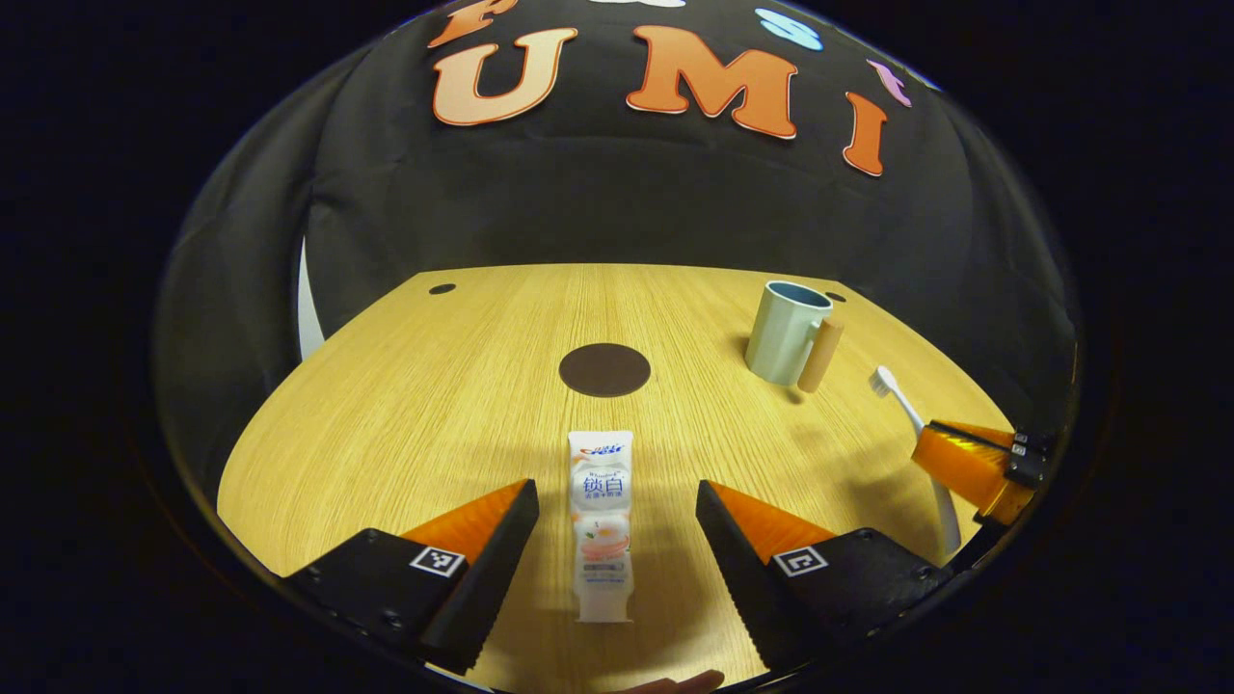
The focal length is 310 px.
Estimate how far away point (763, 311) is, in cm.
30.1
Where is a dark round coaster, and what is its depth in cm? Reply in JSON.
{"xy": [605, 369], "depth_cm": 34.0}
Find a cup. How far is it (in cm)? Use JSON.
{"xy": [789, 331], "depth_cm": 27.2}
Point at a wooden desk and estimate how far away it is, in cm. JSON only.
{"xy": [433, 414], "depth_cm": 26.7}
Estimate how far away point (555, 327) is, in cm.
42.7
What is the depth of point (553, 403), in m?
0.293
